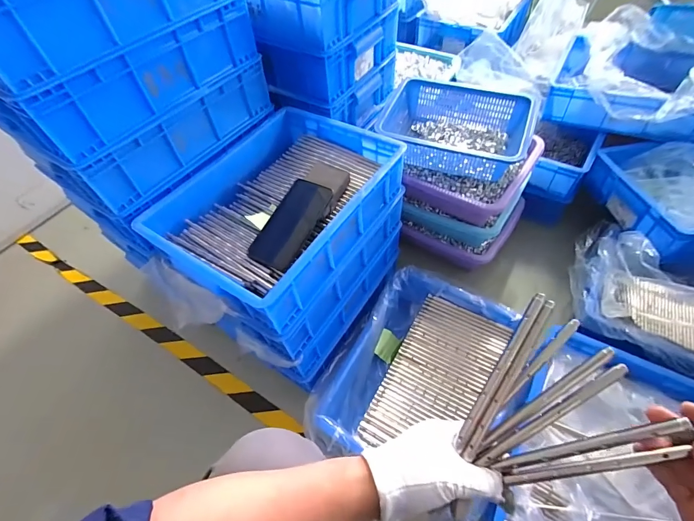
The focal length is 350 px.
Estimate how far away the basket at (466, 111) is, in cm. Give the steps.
Endpoints: (379, 115), (530, 142)
Actual size ≈ 35.7 cm
Size in the image = √((530 - 379)² + (142 - 115)²) = 153 px
Depth = focal length · actual size / size in the image = 350 · 35.7 / 153 = 81.7 cm
